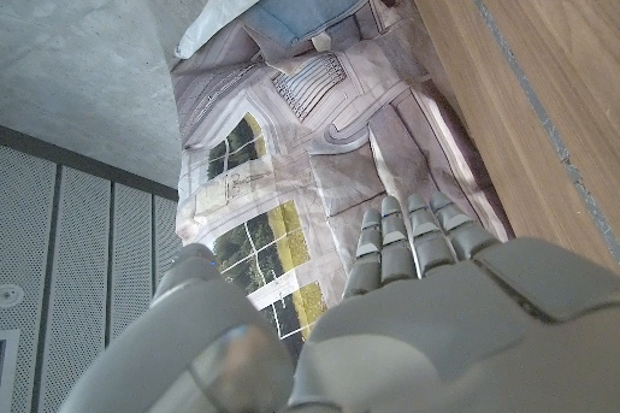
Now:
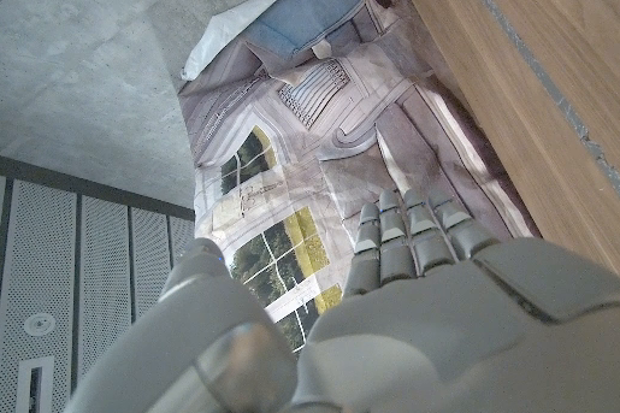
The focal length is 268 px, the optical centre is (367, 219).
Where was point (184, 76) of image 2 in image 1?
[178, 54]
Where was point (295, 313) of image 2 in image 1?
[272, 307]
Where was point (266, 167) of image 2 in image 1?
[255, 156]
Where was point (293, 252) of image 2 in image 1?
[274, 245]
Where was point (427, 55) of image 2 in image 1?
[425, 59]
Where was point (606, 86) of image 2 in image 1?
[587, 111]
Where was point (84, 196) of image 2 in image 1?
[65, 167]
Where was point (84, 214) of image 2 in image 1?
[64, 186]
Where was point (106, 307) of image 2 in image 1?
[80, 283]
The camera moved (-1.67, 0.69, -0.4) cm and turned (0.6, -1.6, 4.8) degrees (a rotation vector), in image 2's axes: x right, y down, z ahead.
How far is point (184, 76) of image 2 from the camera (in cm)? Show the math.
Same point in image 1: (178, 54)
Lens distortion: small, but non-square pixels can throw off triangulation
Depth by eye ≈ 97.0 cm
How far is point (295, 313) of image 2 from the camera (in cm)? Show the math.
Same point in image 1: (272, 307)
Lens distortion: small, but non-square pixels can throw off triangulation
Depth by eye ≈ 60.9 cm
